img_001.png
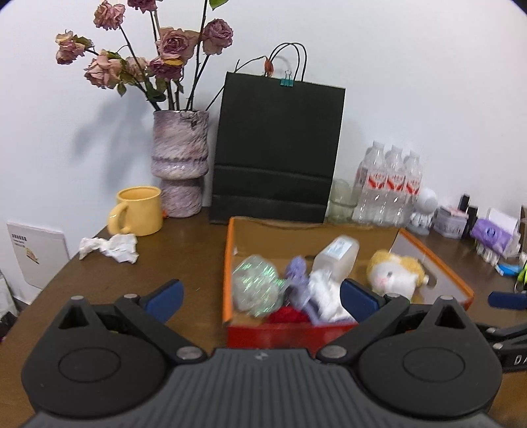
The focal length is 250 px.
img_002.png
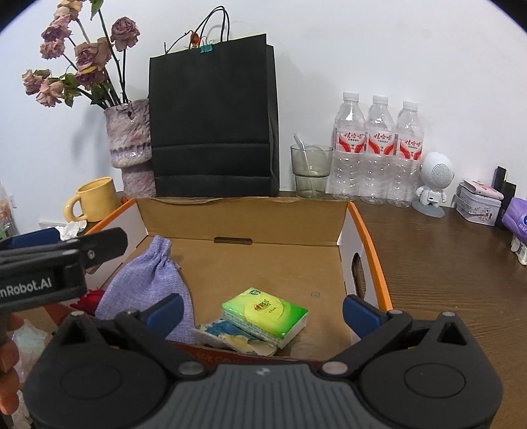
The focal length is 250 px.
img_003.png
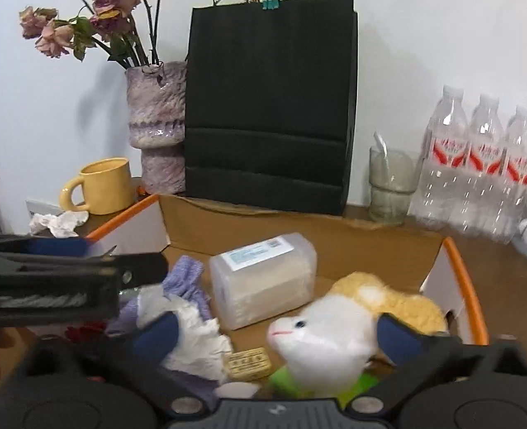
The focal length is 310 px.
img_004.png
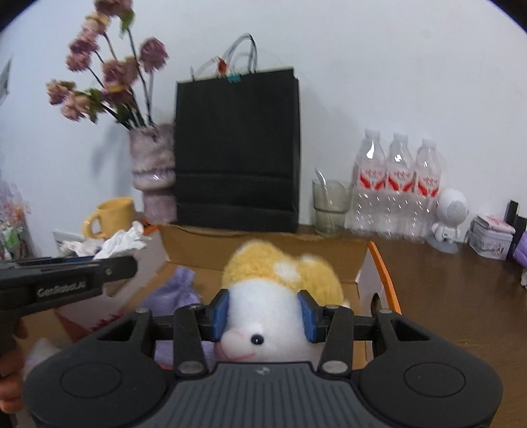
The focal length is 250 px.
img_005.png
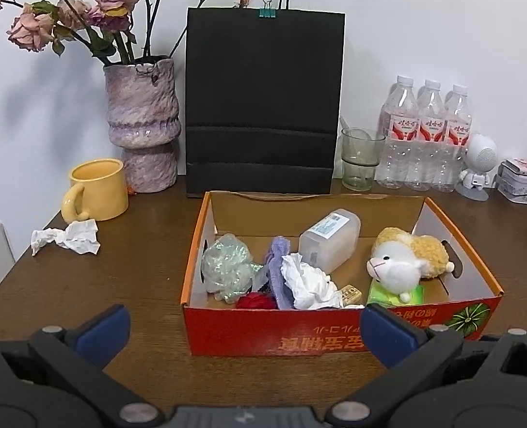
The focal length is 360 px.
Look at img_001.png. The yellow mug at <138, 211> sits 42 cm from the camera.
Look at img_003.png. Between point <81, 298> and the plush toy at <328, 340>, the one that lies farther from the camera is the plush toy at <328, 340>.
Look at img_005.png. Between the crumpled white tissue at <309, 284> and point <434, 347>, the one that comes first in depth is point <434, 347>.
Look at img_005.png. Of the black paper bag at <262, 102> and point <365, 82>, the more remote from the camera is point <365, 82>.
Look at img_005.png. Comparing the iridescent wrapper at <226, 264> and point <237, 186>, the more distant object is point <237, 186>.
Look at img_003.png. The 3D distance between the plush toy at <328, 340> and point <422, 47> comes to 45 cm.
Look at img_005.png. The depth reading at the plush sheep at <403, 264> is 37 cm.
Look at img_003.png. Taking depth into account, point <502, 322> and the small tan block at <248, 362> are 27 cm apart.
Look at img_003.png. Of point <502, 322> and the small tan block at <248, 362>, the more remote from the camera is point <502, 322>.
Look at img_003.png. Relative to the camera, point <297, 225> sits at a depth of 31 cm.
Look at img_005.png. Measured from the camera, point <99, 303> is 39 cm away.
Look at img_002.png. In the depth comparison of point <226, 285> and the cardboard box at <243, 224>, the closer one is point <226, 285>.
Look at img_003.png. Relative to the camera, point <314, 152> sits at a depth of 40 cm.
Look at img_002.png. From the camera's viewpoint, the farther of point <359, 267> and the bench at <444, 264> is the bench at <444, 264>.
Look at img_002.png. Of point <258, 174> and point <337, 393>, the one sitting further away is point <258, 174>.
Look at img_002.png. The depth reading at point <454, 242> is 34 cm.
